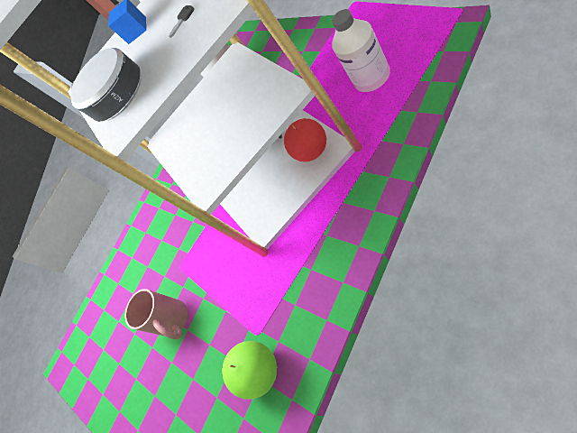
Q1. Need depth of the block at pixel (127, 21) from the camera.
A1. 51.7 cm

Q2. Depth to the key at pixel (182, 18), please.
A2. 48.8 cm

Q3. Distance of the bottle at pixel (359, 51) from the lens?
A3. 63.3 cm

Q4. Am I right that the can at pixel (105, 85) is closer to the camera than pixel (334, 5), or not?
A4. yes

Q5. depth from camera for pixel (340, 152)
A5. 67.3 cm

